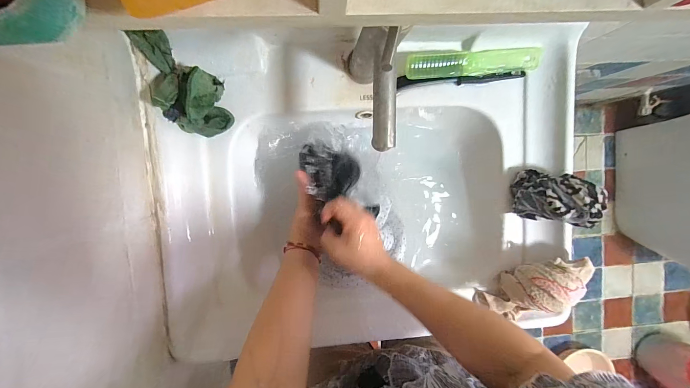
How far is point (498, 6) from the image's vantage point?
19.7cm

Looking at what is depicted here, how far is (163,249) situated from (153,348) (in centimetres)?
12.4

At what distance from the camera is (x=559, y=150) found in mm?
456

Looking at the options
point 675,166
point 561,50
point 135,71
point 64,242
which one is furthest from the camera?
point 675,166

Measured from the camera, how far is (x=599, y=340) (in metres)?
1.400

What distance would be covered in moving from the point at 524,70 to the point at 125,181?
571mm

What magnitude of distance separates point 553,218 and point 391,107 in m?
0.298

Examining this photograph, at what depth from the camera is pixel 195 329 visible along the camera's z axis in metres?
0.433

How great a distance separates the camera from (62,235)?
0.267 meters

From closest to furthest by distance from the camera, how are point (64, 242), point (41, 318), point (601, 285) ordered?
point (41, 318) → point (64, 242) → point (601, 285)

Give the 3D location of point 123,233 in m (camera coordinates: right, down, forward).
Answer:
(-0.256, 0.046, 0.349)

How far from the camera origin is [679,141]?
3.711 ft

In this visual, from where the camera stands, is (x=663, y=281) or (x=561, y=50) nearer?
(x=561, y=50)

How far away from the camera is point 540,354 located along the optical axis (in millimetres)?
310

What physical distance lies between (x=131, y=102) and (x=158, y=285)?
0.786 ft

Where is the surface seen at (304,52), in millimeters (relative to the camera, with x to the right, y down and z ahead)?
(-59, -203, 432)

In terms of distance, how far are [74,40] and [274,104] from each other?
0.726ft

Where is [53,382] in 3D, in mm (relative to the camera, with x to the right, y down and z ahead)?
(-239, 154, 247)

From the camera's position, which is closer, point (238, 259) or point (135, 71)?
point (135, 71)

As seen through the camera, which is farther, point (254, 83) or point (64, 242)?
point (254, 83)

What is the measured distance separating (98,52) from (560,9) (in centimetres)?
42.8

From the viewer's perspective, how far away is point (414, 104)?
1.536 feet

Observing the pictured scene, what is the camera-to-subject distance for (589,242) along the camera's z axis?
4.514ft
